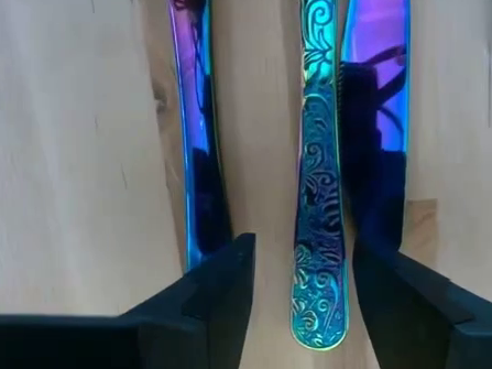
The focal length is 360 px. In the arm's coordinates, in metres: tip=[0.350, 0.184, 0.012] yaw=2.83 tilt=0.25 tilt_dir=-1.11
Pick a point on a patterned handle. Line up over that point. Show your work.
Patterned handle: pixel (316, 175)
Spot straight below the gripper: (305, 251)
Gap right in the image ≈ 0.003 m
Gap up in the image ≈ 0.023 m
Image right, in the arm's axes = (cos(yaw), sin(yaw)) = (cos(2.83), sin(2.83)) = (-0.952, 0.307)
Image up, in the arm's axes = (-sin(yaw), cos(yaw)) = (-0.307, -0.952)
Move = gap right × image right + gap up × image up = 0.003 × (-0.952, 0.307) + 0.023 × (-0.307, -0.952) = (-0.010, -0.021) m
Goal = tip + move = (0.350, 0.184) + (-0.010, -0.021) = (0.340, 0.163) m
Length of the move = √((-0.010)² + (-0.021)²) = 0.023 m
Lined up to begin with (within 0.02 m)? 0.023 ≥ 0.02, so no
